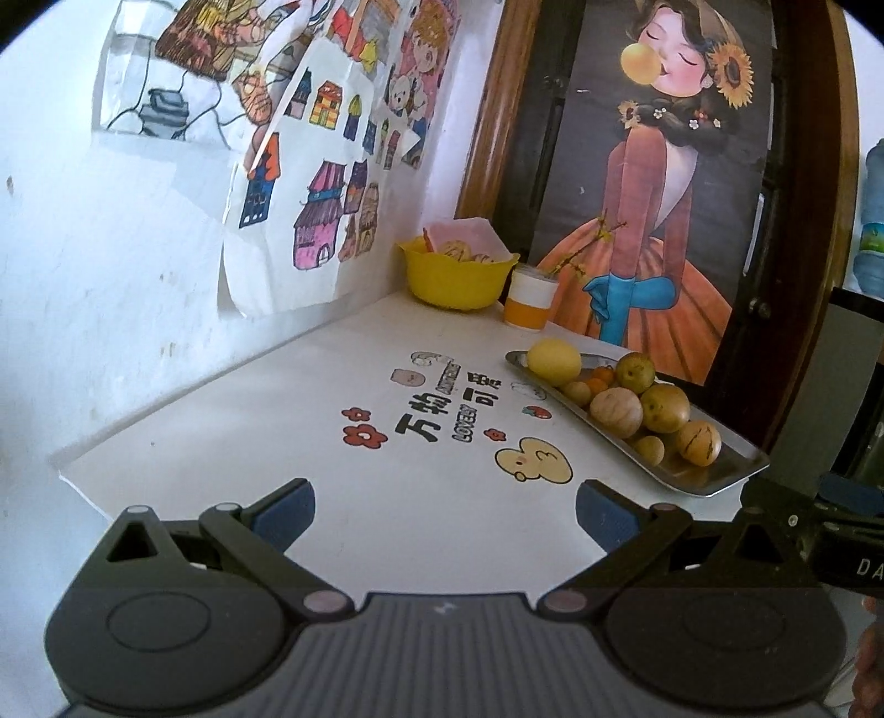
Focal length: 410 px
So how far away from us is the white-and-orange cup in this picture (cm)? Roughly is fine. Its depth is about 67 cm.
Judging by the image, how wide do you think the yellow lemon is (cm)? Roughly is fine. Maybe 6 cm.
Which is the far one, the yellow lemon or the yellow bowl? The yellow bowl sits farther back.
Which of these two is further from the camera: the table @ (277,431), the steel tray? The steel tray is the farther one.
